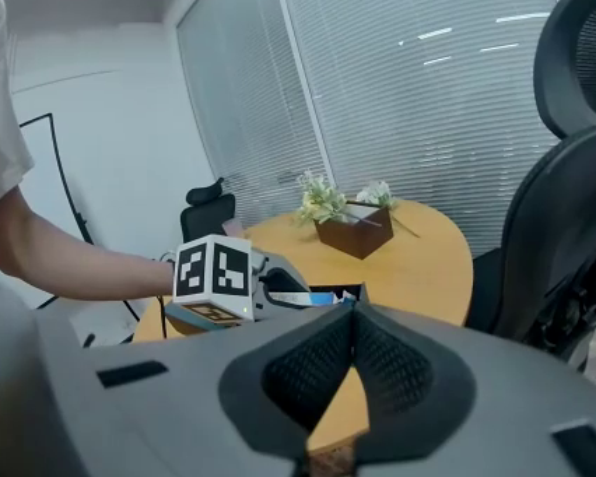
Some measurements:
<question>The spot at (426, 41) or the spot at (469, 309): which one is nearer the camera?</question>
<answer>The spot at (469, 309).</answer>
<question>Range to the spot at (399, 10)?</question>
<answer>433 mm.</answer>
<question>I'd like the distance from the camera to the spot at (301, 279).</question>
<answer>352 mm.</answer>
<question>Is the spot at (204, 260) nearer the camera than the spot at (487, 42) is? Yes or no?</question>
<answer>Yes.</answer>
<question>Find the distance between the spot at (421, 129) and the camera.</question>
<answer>631 mm.</answer>
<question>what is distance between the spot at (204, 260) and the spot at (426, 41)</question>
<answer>899 mm.</answer>
